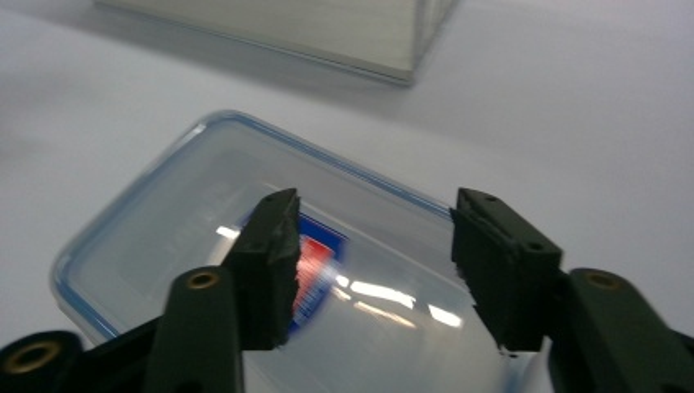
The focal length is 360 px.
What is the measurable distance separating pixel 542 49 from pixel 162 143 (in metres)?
0.338

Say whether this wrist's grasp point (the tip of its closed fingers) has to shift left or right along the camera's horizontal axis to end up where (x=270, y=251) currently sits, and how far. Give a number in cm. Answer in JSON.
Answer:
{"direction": "left", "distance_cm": 2.5}

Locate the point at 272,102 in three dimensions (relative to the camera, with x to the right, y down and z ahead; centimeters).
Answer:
(-6.4, -8.1, 30.7)

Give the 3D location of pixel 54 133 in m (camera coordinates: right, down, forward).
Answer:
(-0.254, -0.054, 0.307)

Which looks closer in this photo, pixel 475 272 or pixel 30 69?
pixel 475 272

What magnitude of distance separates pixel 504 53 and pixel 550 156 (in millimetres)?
114

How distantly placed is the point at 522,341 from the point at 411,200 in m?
0.176

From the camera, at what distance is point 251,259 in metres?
0.073

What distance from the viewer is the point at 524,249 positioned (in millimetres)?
70

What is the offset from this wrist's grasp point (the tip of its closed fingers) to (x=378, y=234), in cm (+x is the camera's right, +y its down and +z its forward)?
(1.3, 1.9, 12.5)

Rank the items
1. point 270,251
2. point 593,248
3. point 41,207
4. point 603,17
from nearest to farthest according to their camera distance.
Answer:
point 270,251 → point 593,248 → point 41,207 → point 603,17

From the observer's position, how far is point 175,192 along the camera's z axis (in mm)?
267

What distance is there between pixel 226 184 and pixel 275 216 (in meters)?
0.195

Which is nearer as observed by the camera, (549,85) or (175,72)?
(549,85)

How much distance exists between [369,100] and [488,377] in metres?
0.215

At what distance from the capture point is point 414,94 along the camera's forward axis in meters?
0.297

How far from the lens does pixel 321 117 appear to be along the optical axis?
293 mm

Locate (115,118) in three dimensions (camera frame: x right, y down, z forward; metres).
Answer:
(-0.204, -0.068, 0.311)

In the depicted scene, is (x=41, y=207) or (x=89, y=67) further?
(x=89, y=67)

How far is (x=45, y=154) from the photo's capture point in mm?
295

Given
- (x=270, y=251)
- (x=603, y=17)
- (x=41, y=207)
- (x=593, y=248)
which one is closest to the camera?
(x=270, y=251)

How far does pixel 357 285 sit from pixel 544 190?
14.4 cm

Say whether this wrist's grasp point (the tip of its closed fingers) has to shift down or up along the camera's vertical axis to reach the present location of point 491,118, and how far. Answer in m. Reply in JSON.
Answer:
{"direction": "up", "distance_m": 0.067}

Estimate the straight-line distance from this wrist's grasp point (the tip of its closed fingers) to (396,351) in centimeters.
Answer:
12.2

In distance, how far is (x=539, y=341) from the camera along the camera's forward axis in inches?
2.94

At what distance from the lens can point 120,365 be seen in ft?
0.200

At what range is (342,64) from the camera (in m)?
0.316
